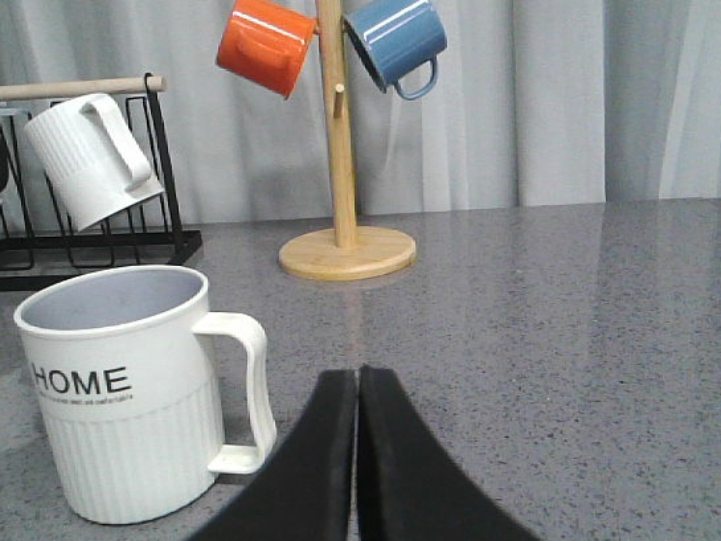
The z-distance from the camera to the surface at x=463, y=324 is 0.47 metres.
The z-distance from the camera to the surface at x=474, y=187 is 0.77 metres.
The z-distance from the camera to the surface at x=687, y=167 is 0.73 metres.
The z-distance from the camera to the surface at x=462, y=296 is 0.52 metres.
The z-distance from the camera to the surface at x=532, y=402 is 0.37 metres.
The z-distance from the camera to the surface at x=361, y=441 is 0.10 metres.
